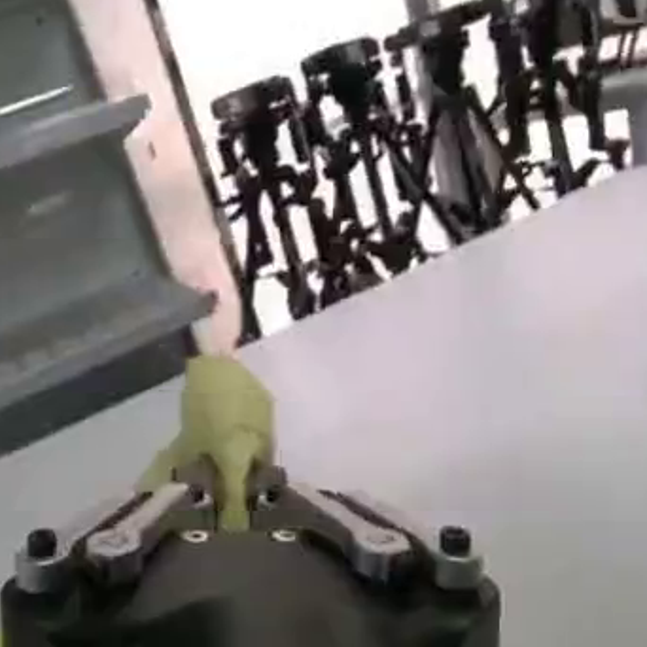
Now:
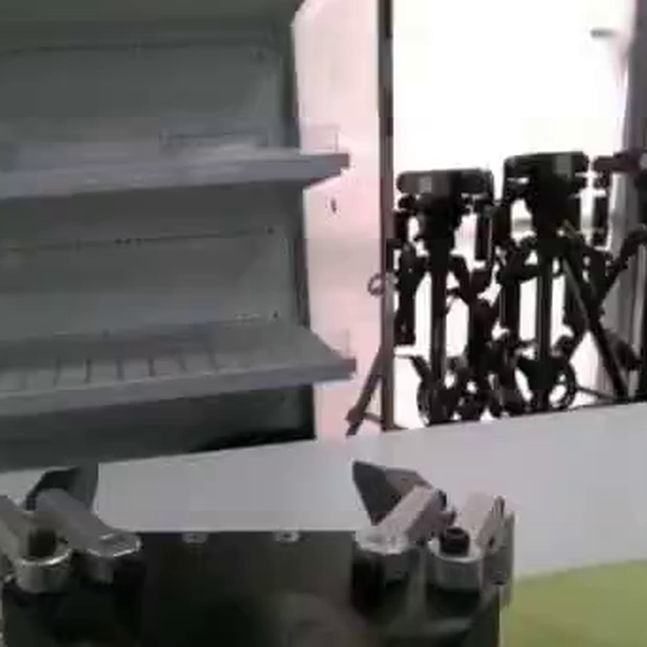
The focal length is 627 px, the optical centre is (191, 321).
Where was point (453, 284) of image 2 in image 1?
[288, 193]
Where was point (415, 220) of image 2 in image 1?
[238, 142]
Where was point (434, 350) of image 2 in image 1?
[289, 260]
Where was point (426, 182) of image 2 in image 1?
[234, 102]
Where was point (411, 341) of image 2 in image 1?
[269, 258]
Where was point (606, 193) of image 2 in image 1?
[403, 70]
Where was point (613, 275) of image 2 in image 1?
[428, 143]
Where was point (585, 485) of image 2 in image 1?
[416, 339]
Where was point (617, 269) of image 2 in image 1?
[430, 137]
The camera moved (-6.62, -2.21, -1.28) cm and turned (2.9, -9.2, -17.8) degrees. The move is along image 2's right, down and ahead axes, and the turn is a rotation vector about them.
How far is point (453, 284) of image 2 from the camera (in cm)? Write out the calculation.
In image 1: (288, 193)
Lens distortion: small
Corrected for the turn = (288, 193) rotated by (-2.9, 9.2, 17.8) degrees = (423, 273)
Parallax in x = 423 − 453 = -30 px
Pixels from centre = 423 − 191 = 232 px
Depth = (focal length × move right − pixels from centre × move ahead) / parallax = (627 × (-6.62) − 232 × (-1.28)) / (-30) = (-4150.74 − (-296.96)) / (-30) = -3853.78 / (-30) = 128.5 cm
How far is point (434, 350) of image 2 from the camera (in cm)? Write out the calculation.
In image 1: (289, 260)
Lens distortion: small
Corrected for the turn = (289, 260) rotated by (-2.9, 9.2, 17.8) degrees = (404, 340)
Parallax in x = 404 − 434 = -30 px
Pixels from centre = 404 − 191 = 213 px
Depth = (focal length × move right − pixels from centre × move ahead) / parallax = (627 × (-6.62) − 213 × (-1.28)) / (-30) = (-4150.74 − (-272.64)) / (-30) = -3878.1 / (-30) = 129.3 cm
